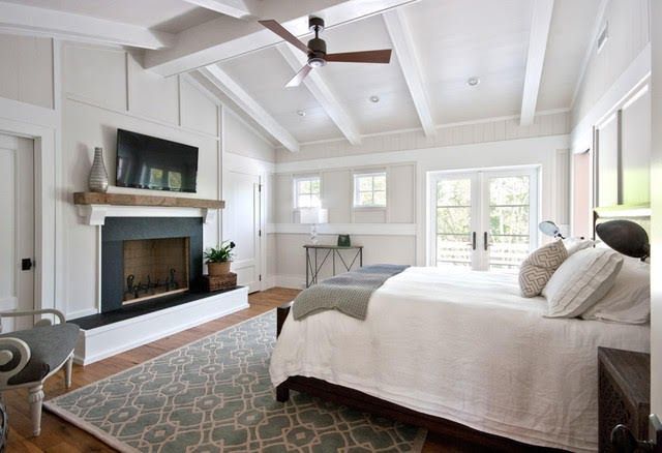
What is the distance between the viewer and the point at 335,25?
10.0ft

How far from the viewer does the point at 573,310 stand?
1741mm

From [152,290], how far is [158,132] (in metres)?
2.01

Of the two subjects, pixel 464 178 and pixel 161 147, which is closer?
pixel 161 147

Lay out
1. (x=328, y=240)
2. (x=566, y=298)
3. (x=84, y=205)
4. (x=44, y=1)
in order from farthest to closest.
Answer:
(x=328, y=240), (x=84, y=205), (x=44, y=1), (x=566, y=298)

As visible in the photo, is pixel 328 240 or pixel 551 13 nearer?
pixel 551 13

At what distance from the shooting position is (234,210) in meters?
5.45

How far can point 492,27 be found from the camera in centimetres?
334

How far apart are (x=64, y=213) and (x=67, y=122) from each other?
90 centimetres

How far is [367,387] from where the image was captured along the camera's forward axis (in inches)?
82.9

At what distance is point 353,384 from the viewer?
2.15 metres

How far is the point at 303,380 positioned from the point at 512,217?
378 cm

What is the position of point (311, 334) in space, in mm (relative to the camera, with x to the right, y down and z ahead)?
(-128, 722, 2295)

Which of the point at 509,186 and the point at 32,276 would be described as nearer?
the point at 32,276

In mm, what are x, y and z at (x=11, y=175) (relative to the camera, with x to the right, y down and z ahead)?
(-2845, -456, 3062)

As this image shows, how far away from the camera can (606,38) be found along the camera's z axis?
2.88 metres

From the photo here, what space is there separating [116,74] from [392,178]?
382 cm

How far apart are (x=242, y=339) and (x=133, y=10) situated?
3347 millimetres

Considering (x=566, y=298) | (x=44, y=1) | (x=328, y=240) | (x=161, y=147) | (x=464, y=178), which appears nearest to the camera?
(x=566, y=298)

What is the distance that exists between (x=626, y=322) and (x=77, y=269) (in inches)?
172

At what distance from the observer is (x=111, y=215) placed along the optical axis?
3713 mm

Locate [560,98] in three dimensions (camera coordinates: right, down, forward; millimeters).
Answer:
(2782, -1551, 4172)

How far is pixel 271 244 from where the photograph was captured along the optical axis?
638cm
